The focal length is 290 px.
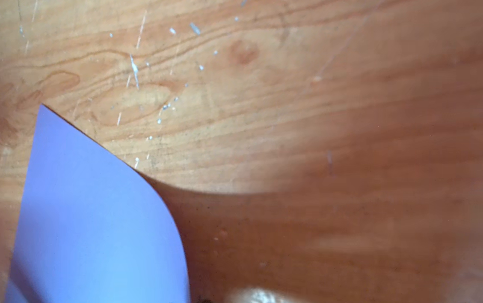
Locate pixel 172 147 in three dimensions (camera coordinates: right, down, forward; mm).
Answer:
(-29, -2, 114)

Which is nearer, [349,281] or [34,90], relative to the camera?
[349,281]

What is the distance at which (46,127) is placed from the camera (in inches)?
5.40

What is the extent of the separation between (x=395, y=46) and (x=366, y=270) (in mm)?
61

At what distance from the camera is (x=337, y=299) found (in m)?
0.100

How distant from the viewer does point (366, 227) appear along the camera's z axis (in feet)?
0.312

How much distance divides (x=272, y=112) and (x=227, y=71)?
2.1cm

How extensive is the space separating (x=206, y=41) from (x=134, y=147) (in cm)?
5.2

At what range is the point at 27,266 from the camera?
0.509 feet

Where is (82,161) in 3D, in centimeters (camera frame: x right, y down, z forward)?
(-7.9, 0.5, 13.0)

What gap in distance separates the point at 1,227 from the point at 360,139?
0.209 metres

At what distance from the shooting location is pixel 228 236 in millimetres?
110

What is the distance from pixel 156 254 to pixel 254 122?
0.068 meters

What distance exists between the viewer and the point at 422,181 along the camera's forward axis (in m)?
0.090

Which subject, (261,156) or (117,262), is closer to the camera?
(261,156)

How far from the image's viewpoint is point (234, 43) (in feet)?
0.334

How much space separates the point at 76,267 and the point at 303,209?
12.0cm

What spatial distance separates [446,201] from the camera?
0.290 ft

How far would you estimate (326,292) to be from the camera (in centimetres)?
10.1

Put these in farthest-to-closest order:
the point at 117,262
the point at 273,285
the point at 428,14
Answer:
the point at 117,262 → the point at 273,285 → the point at 428,14

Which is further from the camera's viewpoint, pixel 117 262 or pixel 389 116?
pixel 117 262

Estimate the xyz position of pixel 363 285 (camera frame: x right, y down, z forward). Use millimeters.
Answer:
(36, 39, 97)

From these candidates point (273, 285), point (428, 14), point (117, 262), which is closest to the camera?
point (428, 14)
